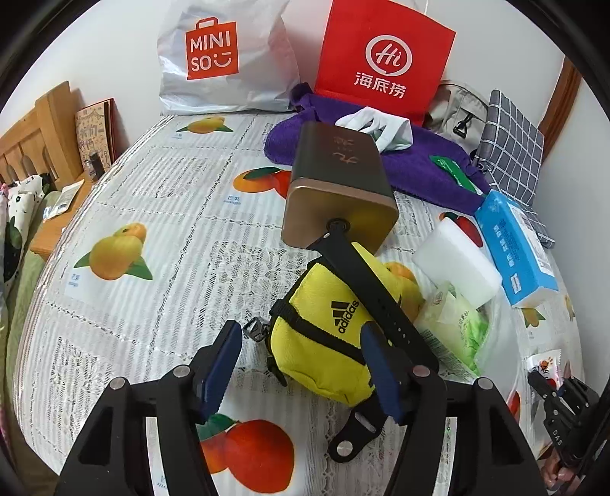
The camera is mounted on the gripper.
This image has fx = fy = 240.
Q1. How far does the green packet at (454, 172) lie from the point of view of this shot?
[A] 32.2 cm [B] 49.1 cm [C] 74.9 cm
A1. [A]

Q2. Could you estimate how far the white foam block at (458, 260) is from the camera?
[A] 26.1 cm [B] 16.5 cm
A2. [B]

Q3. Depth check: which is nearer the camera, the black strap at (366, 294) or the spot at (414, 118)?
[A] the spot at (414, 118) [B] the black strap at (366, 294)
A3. [B]

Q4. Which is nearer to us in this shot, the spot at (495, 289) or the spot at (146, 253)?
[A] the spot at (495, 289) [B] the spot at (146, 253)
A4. [A]

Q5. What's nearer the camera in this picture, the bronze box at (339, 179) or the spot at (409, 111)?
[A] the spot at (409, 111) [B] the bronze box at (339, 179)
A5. [B]

